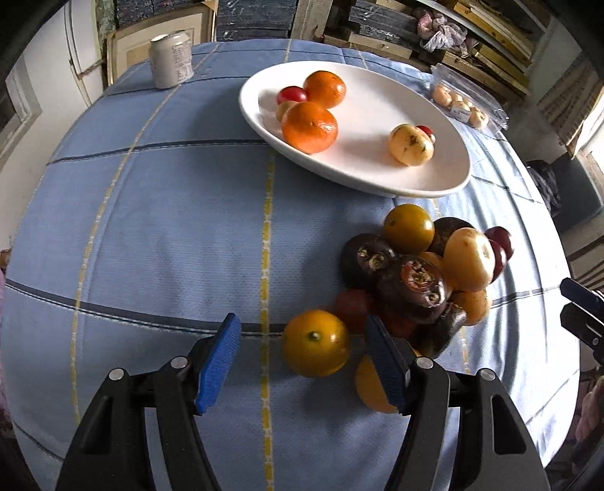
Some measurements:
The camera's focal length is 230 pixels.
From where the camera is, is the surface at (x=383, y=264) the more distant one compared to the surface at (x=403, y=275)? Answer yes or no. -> yes
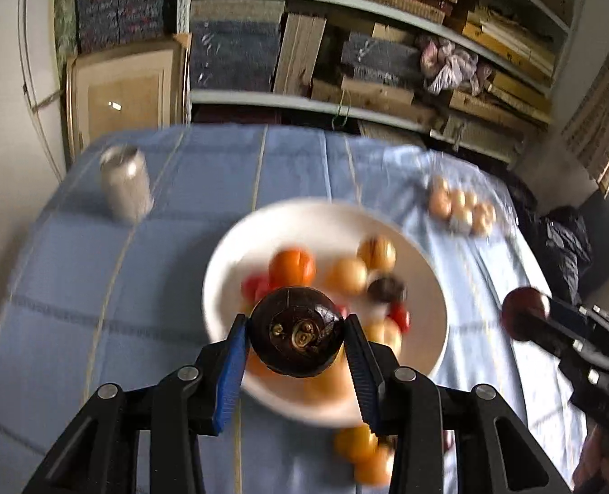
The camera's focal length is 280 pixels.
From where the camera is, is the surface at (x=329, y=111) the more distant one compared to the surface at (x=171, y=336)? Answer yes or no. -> yes
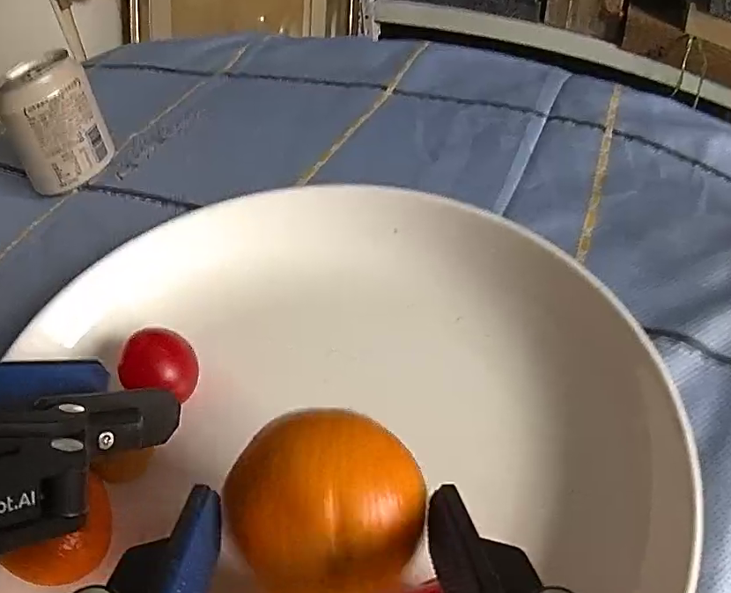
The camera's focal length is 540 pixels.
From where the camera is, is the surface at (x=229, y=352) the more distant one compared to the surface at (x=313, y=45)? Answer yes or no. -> no
